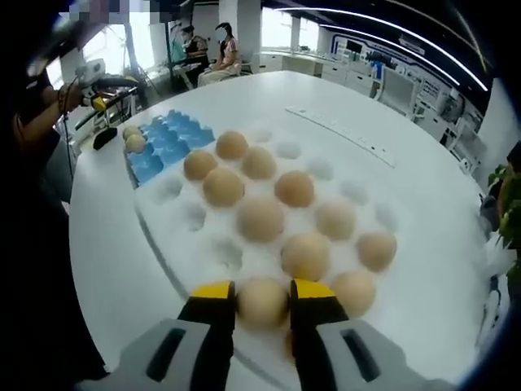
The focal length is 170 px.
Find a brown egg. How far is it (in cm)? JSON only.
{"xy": [294, 186], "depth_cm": 16.9}
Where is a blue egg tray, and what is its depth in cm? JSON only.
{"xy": [172, 134], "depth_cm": 25.7}
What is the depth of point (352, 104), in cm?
48.5
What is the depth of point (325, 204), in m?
0.160
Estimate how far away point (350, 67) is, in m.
1.648
